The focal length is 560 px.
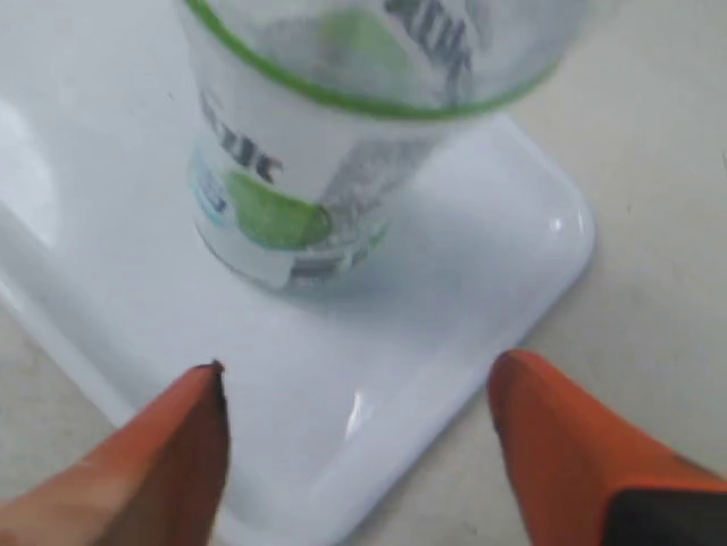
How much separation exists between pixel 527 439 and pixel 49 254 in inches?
6.00

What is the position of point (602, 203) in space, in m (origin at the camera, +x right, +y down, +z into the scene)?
(0.101, -0.020, 0.236)

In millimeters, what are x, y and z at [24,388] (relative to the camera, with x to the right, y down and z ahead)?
(-100, 40, 167)

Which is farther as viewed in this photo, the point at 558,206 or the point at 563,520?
the point at 558,206

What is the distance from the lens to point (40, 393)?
16.7cm

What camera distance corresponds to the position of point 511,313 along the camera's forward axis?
8.19 inches

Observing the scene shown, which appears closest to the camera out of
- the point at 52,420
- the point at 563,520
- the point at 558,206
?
the point at 563,520

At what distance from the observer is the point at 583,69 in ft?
0.84

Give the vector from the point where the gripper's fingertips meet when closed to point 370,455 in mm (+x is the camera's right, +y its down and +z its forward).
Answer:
(1, 32, 62)

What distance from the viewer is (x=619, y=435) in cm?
8.3

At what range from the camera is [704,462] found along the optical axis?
0.21 m

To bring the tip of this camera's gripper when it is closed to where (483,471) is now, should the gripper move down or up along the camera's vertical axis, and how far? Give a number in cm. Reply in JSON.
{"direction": "down", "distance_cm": 4.2}

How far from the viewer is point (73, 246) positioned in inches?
7.10

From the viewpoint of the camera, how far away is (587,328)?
0.716ft

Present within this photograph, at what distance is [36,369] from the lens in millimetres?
169

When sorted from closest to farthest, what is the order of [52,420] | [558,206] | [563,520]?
[563,520] → [52,420] → [558,206]

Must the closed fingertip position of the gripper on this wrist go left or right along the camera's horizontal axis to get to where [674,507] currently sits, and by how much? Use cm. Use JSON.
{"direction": "right", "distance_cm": 3.4}

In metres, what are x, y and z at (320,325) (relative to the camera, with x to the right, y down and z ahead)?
(-0.014, 0.026, 0.192)

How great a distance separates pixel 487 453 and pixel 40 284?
6.15 inches

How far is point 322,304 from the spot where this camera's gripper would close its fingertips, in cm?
7.7

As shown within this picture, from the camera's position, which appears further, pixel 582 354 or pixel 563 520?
pixel 582 354

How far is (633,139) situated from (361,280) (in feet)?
0.47

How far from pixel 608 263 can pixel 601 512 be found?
170mm

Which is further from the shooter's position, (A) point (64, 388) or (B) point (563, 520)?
(A) point (64, 388)

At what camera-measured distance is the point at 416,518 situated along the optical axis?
18.4 centimetres

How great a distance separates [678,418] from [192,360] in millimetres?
183

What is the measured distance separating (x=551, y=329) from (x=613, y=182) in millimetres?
74
